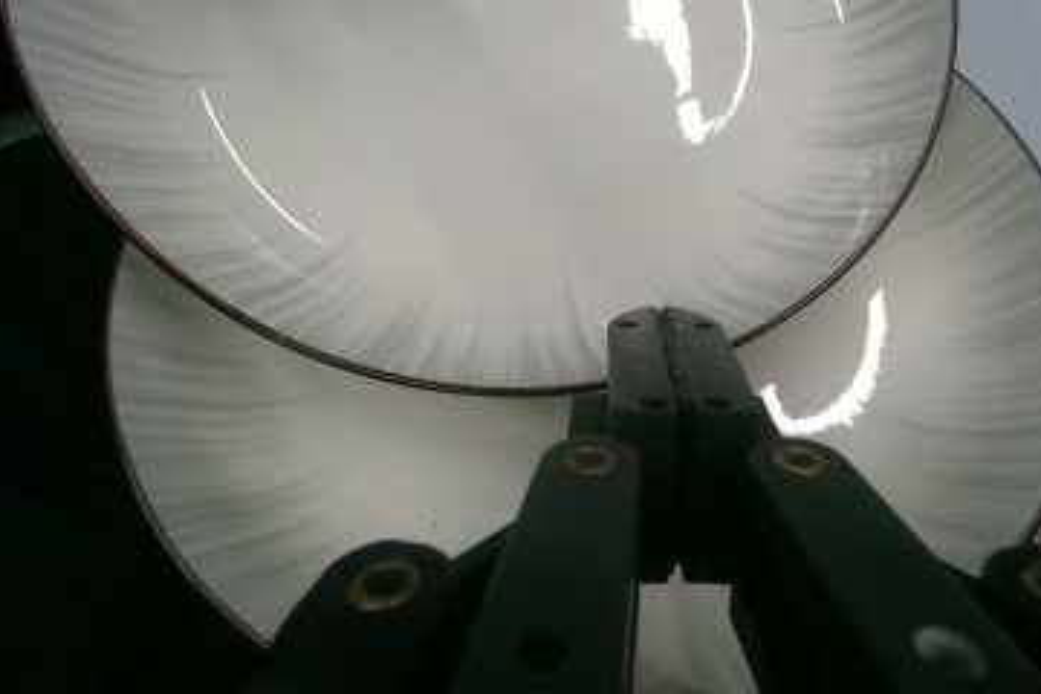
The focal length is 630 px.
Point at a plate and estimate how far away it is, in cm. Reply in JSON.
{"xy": [429, 180], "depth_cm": 15.5}
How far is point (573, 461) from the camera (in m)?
0.07
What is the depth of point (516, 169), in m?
0.16
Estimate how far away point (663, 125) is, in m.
0.17
